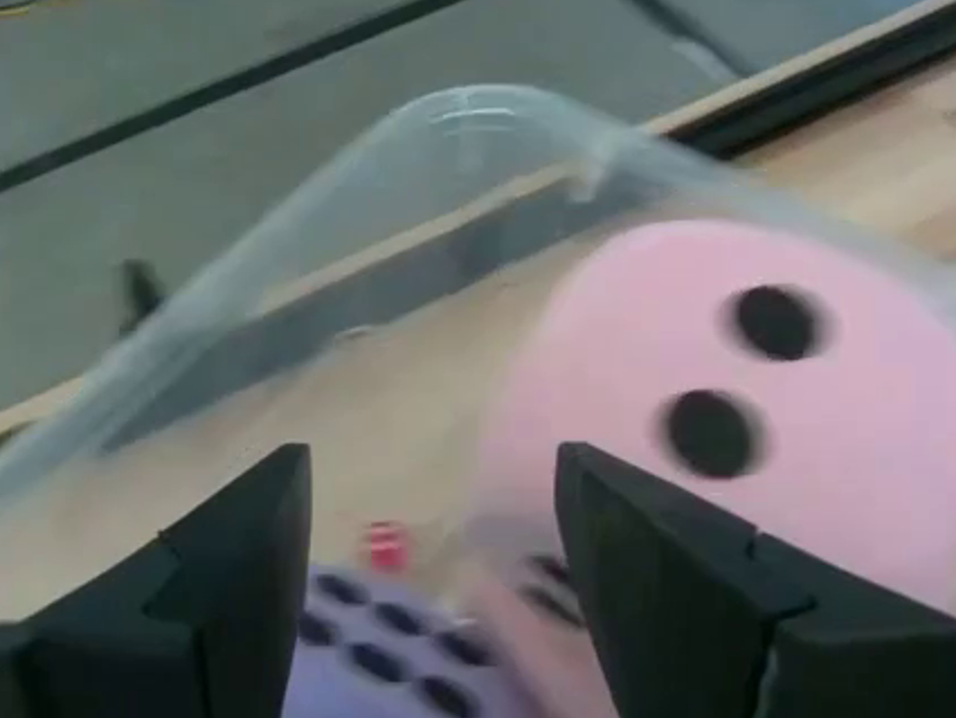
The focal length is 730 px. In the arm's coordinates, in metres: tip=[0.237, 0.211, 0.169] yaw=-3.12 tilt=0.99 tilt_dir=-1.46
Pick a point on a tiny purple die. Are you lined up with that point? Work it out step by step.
Tiny purple die: pixel (399, 674)
Where the gripper would land if it went straight down: (468, 657)
Error right in the image: about -0.017 m
Error up in the image: about -0.008 m
Image right, in the arm's axes = (cos(yaw), sin(yaw)) = (cos(-3.12), sin(-3.12)) = (-1.000, -0.022)
Image up, in the arm's axes = (-sin(yaw), cos(yaw)) = (0.022, -1.000)
Move = error right * image right + error up * image up = -0.017 * (-1.000, -0.022) + (-0.008) * (0.022, -1.000) = (0.017, 0.008) m
Target = tip + move = (0.237, 0.211) + (0.017, 0.008) = (0.254, 0.219) m
Distance to move = sqrt(0.017^2 + 0.008^2) = 0.019 m
Lined up (within 0.02 m)? 0.019 < 0.02, so yes
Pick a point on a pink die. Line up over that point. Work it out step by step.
Pink die: pixel (738, 359)
Where the gripper would land if it went straight down: (468, 657)
Error right in the image: about 0.054 m
Error up in the image: about 0.025 m
Image right, in the arm's axes = (cos(yaw), sin(yaw)) = (cos(-3.12), sin(-3.12)) = (-1.000, -0.022)
Image up, in the arm's axes = (-sin(yaw), cos(yaw)) = (0.022, -1.000)
Move = error right * image right + error up * image up = 0.054 * (-1.000, -0.022) + 0.025 * (0.022, -1.000) = (-0.053, -0.026) m
Target = tip + move = (0.237, 0.211) + (-0.053, -0.026) = (0.184, 0.185) m
Distance to move = sqrt((-0.053)^2 + (-0.026)^2) = 0.059 m
Lined up before moving (within 0.02 m)? 0.059 >= 0.02, so no
